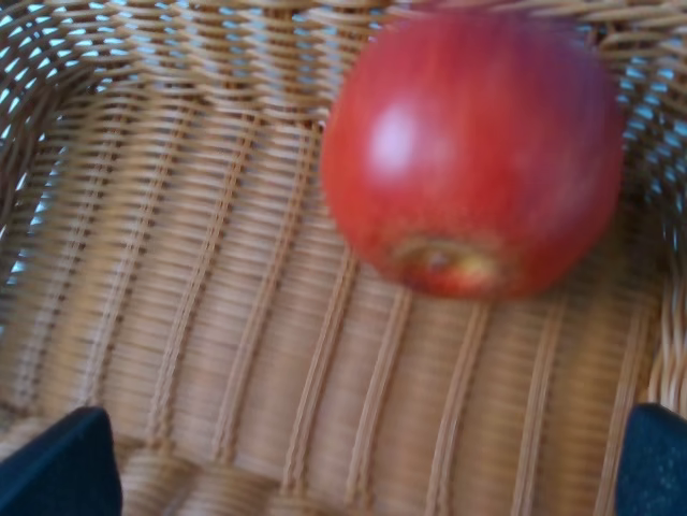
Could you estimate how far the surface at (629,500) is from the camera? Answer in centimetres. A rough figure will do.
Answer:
11
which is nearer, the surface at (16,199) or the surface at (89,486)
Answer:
surface at (89,486)
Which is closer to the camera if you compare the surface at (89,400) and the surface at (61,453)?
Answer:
surface at (61,453)
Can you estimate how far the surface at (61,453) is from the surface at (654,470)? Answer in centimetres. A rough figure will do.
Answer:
9
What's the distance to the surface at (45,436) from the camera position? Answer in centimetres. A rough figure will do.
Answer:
11
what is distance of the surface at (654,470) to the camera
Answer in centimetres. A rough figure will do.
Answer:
10
